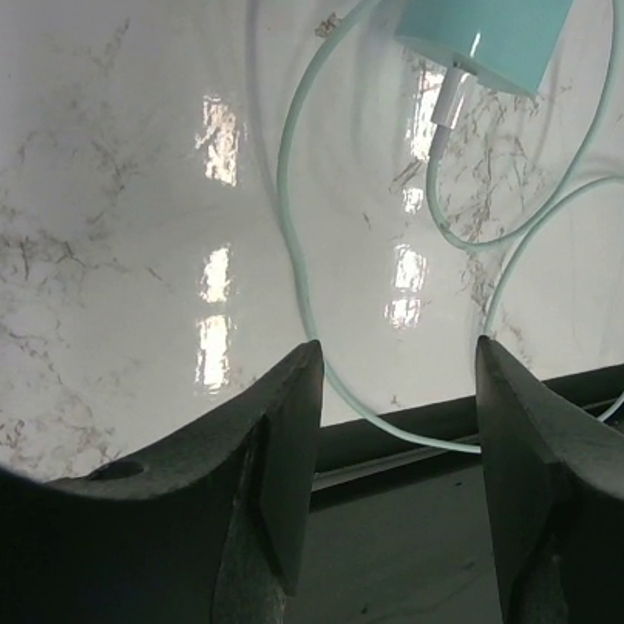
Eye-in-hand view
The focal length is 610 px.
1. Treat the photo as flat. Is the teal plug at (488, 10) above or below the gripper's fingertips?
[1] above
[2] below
[1] above
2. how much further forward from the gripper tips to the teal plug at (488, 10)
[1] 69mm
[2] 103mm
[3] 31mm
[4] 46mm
[1] 69mm
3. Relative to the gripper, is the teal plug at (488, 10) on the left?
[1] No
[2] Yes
[1] No
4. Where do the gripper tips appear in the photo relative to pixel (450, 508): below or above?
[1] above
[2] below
[1] above
